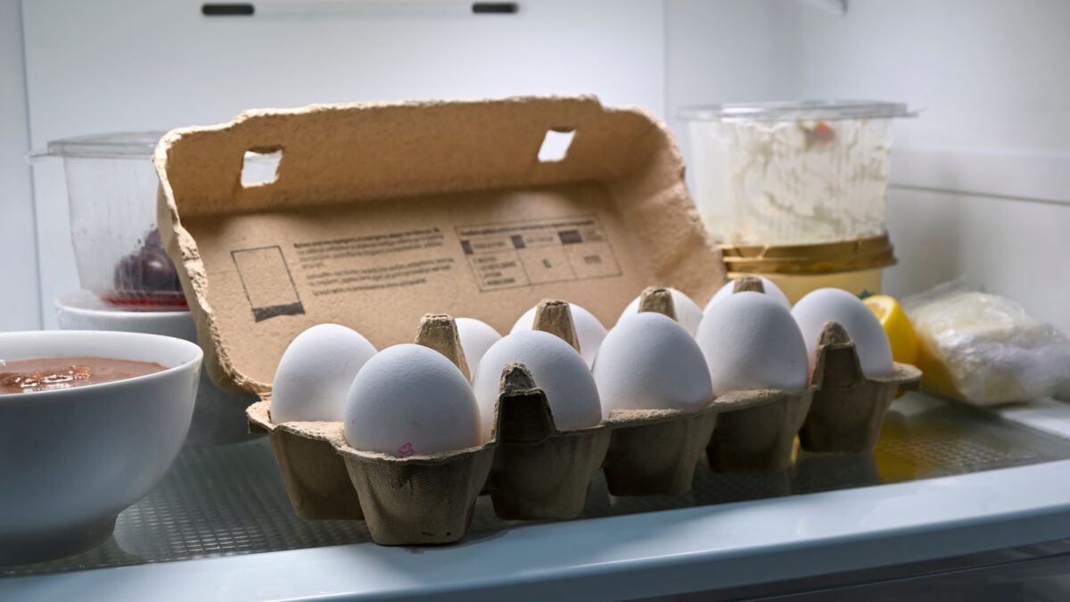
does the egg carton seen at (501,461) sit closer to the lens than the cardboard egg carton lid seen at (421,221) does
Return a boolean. True
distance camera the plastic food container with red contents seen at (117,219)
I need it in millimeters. 777 millimeters.
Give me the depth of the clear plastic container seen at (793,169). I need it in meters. 0.840 meters.
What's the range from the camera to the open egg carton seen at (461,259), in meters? 0.795 meters.
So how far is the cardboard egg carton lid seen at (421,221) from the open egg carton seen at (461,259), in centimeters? 2.6 centimeters.
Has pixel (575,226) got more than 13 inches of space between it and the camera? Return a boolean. True
